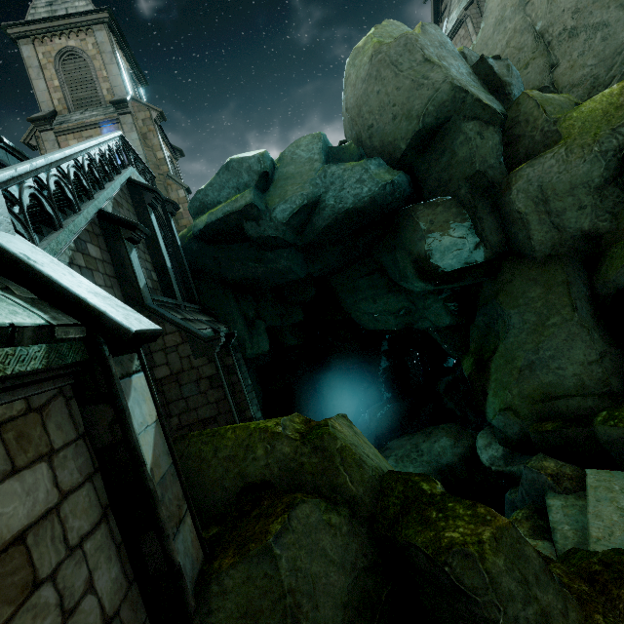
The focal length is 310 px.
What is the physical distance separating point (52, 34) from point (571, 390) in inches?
1182

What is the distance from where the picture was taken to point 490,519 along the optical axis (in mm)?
3336

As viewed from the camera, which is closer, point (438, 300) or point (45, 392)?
point (45, 392)

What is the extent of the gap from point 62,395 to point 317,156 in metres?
11.8

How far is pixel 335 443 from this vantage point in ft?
13.9

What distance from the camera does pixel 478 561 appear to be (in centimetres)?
298

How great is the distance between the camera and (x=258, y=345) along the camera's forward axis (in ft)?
52.3

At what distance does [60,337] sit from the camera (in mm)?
2385

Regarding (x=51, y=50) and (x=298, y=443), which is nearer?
(x=298, y=443)

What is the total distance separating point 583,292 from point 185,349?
433 inches

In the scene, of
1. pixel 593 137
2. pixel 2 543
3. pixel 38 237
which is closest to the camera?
pixel 2 543

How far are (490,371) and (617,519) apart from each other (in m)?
4.99

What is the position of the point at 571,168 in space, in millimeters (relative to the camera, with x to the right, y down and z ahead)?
(7274, -4026, 8734)

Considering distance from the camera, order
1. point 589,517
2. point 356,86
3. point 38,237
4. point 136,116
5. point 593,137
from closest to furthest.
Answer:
1. point 38,237
2. point 589,517
3. point 593,137
4. point 356,86
5. point 136,116

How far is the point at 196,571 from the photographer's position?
3.06 m

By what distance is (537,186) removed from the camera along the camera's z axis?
9320 mm

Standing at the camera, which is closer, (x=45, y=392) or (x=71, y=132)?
(x=45, y=392)

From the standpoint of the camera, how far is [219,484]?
13.1 ft

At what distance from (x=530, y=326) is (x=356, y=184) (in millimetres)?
7365

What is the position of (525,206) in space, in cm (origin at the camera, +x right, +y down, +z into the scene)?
(650, -323, 952)

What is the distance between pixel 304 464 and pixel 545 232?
9974mm

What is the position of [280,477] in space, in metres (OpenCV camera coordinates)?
(-0.40, 2.11, 3.98)

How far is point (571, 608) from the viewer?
3.04 m
